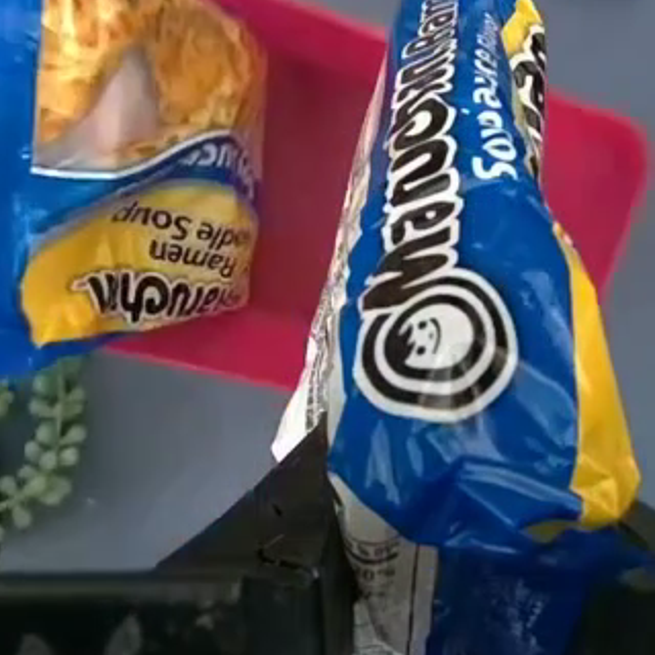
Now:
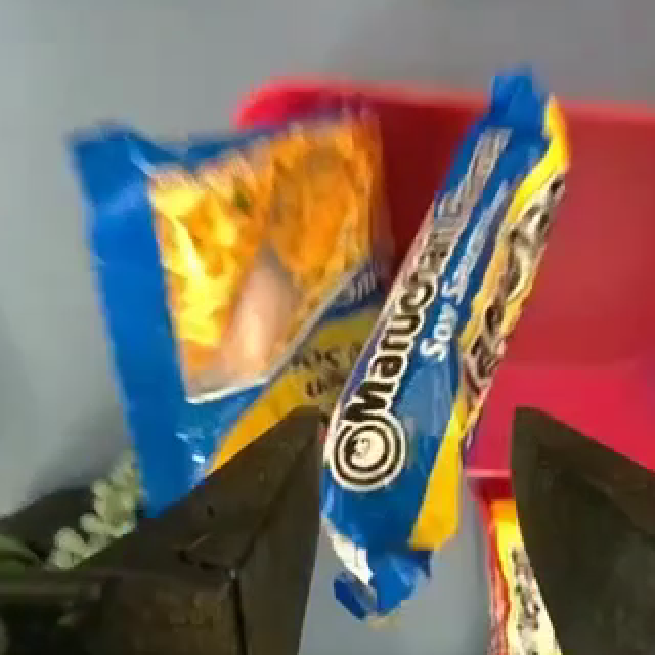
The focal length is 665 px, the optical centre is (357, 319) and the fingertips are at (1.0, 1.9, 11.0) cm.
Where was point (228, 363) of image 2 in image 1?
[79, 142]
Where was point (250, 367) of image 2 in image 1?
[101, 156]
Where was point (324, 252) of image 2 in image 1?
[192, 101]
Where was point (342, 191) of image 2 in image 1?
[221, 61]
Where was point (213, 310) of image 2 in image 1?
[77, 78]
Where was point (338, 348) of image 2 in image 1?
[190, 218]
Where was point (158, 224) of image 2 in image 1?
out of view
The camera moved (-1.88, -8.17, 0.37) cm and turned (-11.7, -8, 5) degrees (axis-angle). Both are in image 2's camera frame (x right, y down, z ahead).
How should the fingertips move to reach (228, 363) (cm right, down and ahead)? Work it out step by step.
Same point in image 1: (79, 142)
Lens distortion: small
Without the rotation = (79, 142) rotated by (11.7, 8, -5) degrees = (146, 22)
Disparity in y = 22 - 363 = -341 px
Pixels from centre = 22 - 319 = -297 px
Depth = (focal length × move down - pixels from centre × move ahead) / disparity = (665 × (-8.17) - (-297) × 0.37) / (-341) = (-5433.05 - (-109.89)) / (-341) = -5323.16 / (-341) = 15.6 cm
Right of the camera = (x - centre x) × depth / focal length = (228 - 357) × 15.6 / 665 = -3.0 cm
Down from the camera = (y - centre y) × depth / focal length = (363 - 319) × 15.6 / 665 = 1.0 cm
Offset = (right, down, depth) - fingertips = (-3.0, 1.0, 15.6) - (1.0, 1.9, 11.0) = (-4.0, -0.9, 4.6) cm
Between the fingers? no
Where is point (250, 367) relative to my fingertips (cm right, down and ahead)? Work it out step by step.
Same point in image 1: (101, 156)
Lens distortion: small
Without the rotation = (101, 156) rotated by (11.7, 8, -5) degrees = (170, 34)
Disparity in y = 34 - 367 = -333 px
Pixels from centre = 34 - 319 = -285 px
Depth = (focal length × move down - pixels from centre × move ahead) / disparity = (665 × (-8.17) - (-285) × 0.37) / (-333) = (-5433.05 - (-105.45)) / (-333) = -5327.6 / (-333) = 16.0 cm
Right of the camera = (x - centre x) × depth / focal length = (250 - 357) × 16.0 / 665 = -2.6 cm
Down from the camera = (y - centre y) × depth / focal length = (367 - 319) × 16.0 / 665 = 1.2 cm
Offset = (right, down, depth) - fingertips = (-2.6, 1.2, 16.0) - (1.0, 1.9, 11.0) = (-3.6, -0.7, 5.0) cm
Between the fingers? no
